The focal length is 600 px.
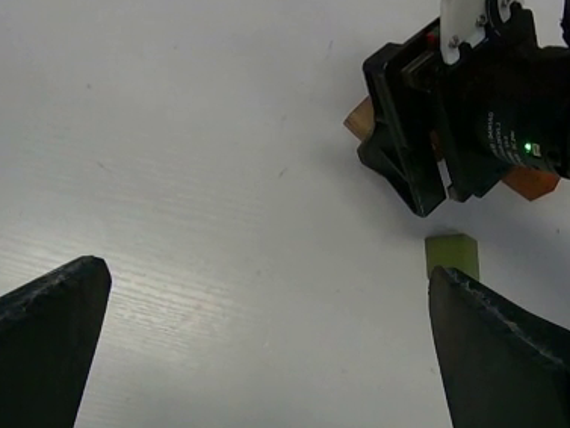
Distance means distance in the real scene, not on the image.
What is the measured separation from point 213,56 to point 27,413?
336 mm

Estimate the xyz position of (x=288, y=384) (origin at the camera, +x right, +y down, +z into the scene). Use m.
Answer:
(0.002, 0.106, 0.368)

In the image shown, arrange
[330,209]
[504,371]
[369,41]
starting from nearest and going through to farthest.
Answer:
[504,371]
[330,209]
[369,41]

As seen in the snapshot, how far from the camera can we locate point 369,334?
385mm

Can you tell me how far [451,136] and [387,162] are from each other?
0.234ft

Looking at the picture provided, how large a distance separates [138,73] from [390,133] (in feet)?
0.61

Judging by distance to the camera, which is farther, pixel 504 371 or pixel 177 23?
pixel 177 23

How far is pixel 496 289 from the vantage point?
0.41 meters

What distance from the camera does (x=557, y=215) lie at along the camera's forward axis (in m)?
0.43

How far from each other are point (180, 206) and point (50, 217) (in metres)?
0.08

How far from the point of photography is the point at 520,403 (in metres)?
0.09

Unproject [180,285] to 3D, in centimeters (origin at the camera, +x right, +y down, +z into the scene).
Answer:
(-6.5, 4.4, 37.1)

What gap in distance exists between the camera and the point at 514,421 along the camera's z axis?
0.09 metres

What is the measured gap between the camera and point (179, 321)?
36.6 centimetres

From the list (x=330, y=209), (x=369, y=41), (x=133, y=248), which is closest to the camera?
(x=133, y=248)

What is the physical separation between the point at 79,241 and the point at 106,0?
16.9cm

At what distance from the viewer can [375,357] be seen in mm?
382

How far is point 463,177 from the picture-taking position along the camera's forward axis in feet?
1.03

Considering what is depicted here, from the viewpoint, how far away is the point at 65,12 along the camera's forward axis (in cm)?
40.0

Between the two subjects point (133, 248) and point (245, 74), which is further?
point (245, 74)

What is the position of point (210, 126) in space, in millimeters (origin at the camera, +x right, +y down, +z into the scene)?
(-50, -59, 399)

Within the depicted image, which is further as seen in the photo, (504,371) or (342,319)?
(342,319)
